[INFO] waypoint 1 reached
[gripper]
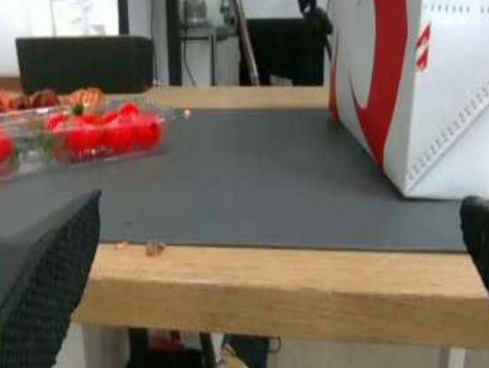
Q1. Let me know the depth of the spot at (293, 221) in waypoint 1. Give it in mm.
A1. About 281 mm

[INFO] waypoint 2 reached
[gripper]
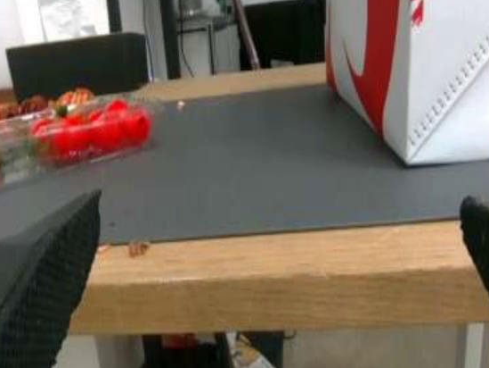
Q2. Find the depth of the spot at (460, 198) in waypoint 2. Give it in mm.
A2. About 235 mm

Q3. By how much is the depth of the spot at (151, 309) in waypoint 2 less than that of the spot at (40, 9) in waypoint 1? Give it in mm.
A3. 652 mm

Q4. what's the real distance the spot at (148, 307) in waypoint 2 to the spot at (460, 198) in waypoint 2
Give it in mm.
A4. About 170 mm

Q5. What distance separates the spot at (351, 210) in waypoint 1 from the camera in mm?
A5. About 293 mm

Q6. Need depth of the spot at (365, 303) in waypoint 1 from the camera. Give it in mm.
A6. About 211 mm

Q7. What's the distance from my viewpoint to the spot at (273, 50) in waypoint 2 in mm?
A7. About 2770 mm

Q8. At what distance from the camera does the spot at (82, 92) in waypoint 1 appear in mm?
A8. About 532 mm

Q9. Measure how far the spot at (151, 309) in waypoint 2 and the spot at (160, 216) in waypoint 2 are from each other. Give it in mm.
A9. About 67 mm

